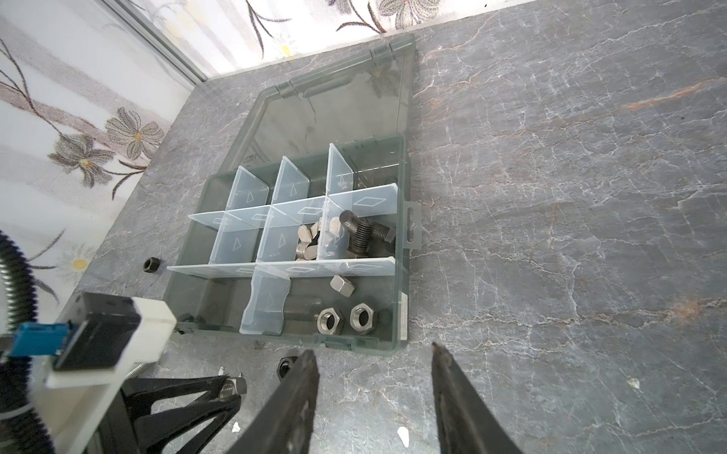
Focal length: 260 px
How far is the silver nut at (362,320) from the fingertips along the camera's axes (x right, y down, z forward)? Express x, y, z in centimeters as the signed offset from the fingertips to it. (-0.9, 4.3, 15.4)
